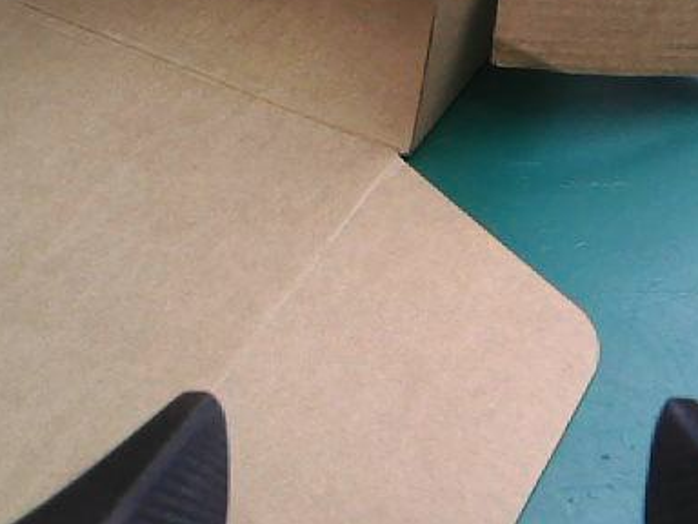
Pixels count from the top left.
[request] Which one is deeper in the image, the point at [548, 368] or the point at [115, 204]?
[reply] the point at [115, 204]
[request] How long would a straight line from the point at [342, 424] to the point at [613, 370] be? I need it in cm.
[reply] 8.1 centimeters
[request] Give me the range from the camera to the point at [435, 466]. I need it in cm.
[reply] 25.4 centimeters
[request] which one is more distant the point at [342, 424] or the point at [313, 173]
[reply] the point at [313, 173]
